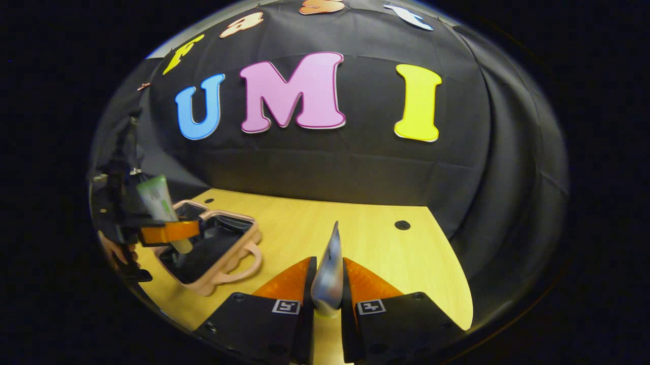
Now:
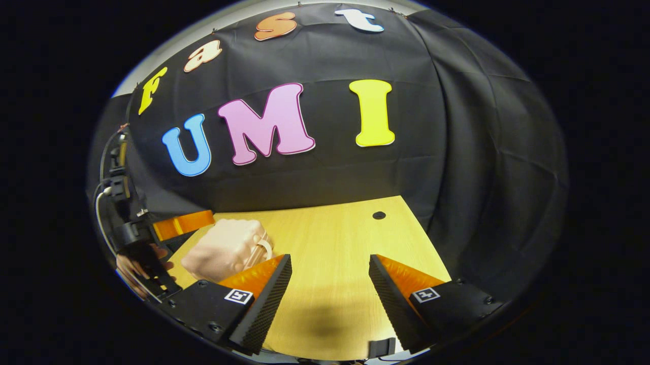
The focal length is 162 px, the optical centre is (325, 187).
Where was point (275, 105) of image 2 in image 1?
[306, 71]
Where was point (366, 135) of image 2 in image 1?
[407, 125]
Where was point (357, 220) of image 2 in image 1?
[374, 225]
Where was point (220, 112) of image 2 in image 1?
[242, 73]
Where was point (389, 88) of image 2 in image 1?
[439, 80]
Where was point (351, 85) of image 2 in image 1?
[399, 67]
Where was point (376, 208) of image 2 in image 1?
[399, 216]
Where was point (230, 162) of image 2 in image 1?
[239, 128]
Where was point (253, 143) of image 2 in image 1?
[270, 109]
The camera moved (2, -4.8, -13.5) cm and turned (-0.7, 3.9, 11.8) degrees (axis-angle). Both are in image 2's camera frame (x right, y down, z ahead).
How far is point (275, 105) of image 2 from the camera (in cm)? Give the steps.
Same point in image 1: (306, 71)
Lens distortion: too large to triangulate
Estimated depth ≈ 48.5 cm
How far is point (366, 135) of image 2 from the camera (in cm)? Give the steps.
Same point in image 1: (407, 125)
Lens distortion: too large to triangulate
Estimated depth ≈ 56.5 cm
